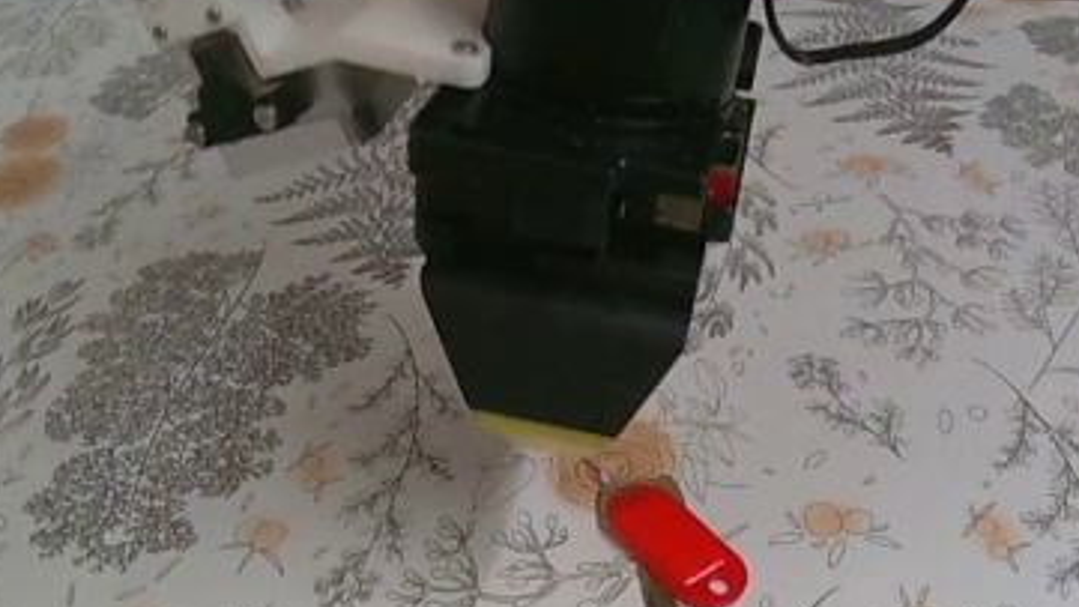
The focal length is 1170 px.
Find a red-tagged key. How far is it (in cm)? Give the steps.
Position in the image: (650, 521)
Edges: (646, 572), (700, 520)
Size in pixels = √((700 − 646)² + (572 − 520)²) = 75 px
True size ≈ 2.2 cm
Distance from the camera = focal length × true size ÷ size in pixels = 1170 × 2.2 ÷ 75 = 34.3 cm
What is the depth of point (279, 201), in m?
0.47
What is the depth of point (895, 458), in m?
0.35
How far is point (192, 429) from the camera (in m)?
0.38
